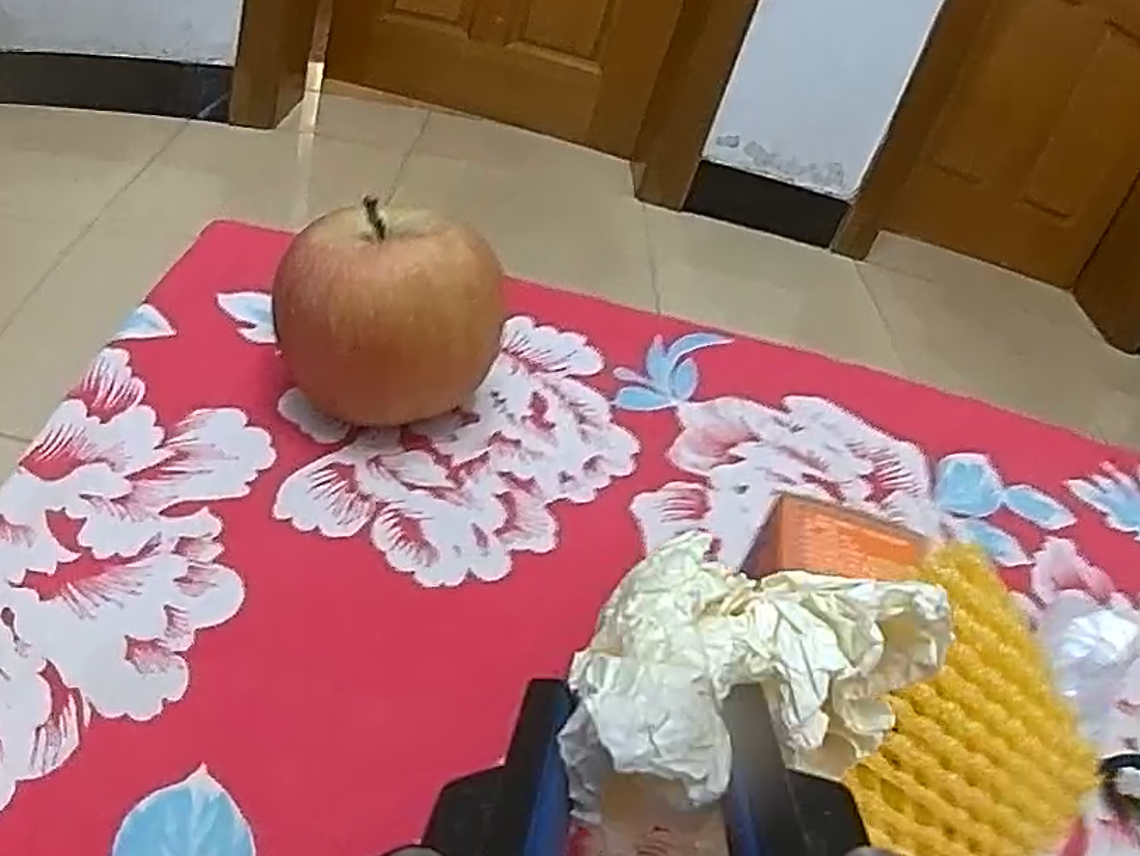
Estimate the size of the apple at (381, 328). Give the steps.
Physical span ≈ 6.5 cm
Endpoints: (351, 427), (418, 211)
Apparent span = √((418 − 351)² + (427 − 211)²) = 226 px
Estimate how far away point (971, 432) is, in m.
0.364
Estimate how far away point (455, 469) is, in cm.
25.2
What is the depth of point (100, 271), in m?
1.101
